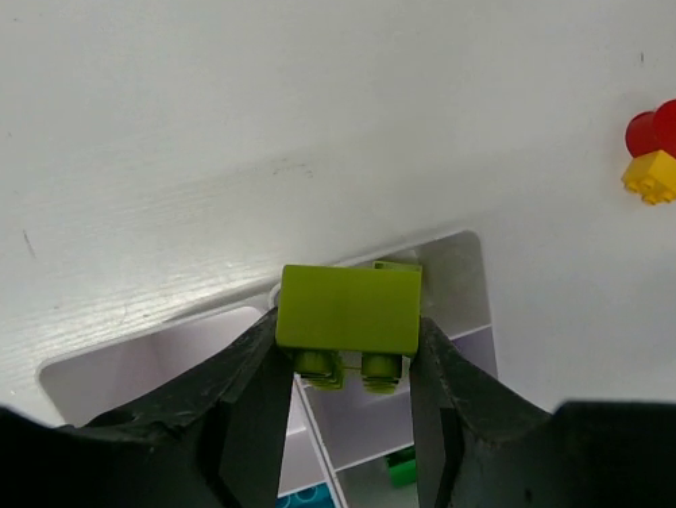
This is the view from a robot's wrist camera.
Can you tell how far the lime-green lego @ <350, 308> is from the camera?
11.9 cm
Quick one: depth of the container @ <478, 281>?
24.7 cm
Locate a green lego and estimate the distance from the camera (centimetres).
<404, 469>, 31.2 cm
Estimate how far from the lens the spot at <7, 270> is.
34.6 cm
